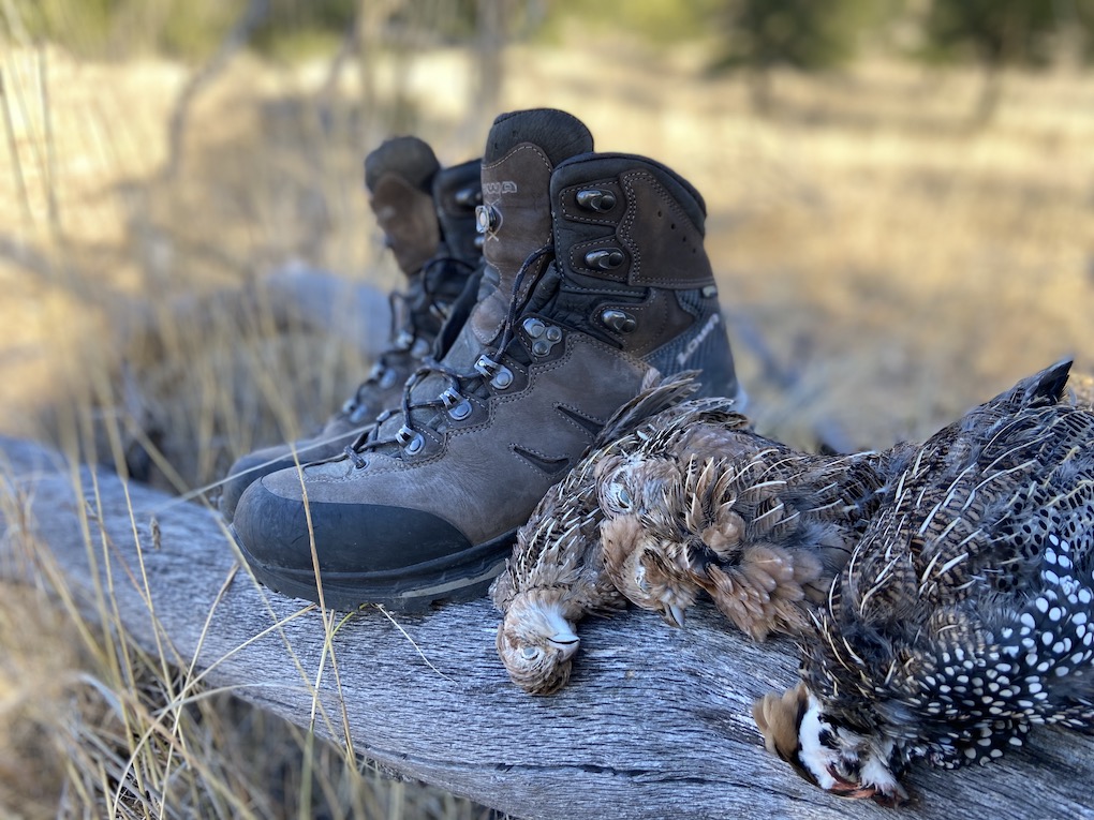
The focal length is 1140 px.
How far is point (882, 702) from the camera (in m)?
0.43
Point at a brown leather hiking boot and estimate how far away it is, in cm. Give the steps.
Position in the image: (505, 377)
Opposite edges: (326, 600), (671, 172)
Size in the image = √((671 - 326)² + (600 - 172)²) = 550 px
Real size ≈ 27.6 cm
Depth = focal length × real size / size in the image = 1140 × 27.6 / 550 = 57.2 cm
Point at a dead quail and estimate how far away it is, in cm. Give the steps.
Position in the image: (568, 555)
Opposite edges: (514, 682), (652, 381)
Size in the image = √((652 - 514)² + (682 - 381)²) = 331 px
Real size ≈ 15.2 cm
Depth = focal length × real size / size in the image = 1140 × 15.2 / 331 = 52.4 cm
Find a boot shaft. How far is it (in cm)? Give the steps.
Position in the image: (634, 268)
Opposite edges: (575, 157), (704, 392)
Size in the image = √((704 - 575)² + (392 - 157)²) = 268 px
Real size ≈ 13.6 cm
Depth = focal length × real size / size in the image = 1140 × 13.6 / 268 = 57.9 cm
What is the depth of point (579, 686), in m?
0.53
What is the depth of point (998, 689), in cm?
41.2
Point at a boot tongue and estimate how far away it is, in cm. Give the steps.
Position in the image: (503, 239)
Opposite edges: (392, 440), (556, 112)
Size in the image = √((556 - 392)² + (440 - 112)²) = 367 px
Real size ≈ 18.6 cm
Depth = focal length × real size / size in the image = 1140 × 18.6 / 367 = 57.8 cm
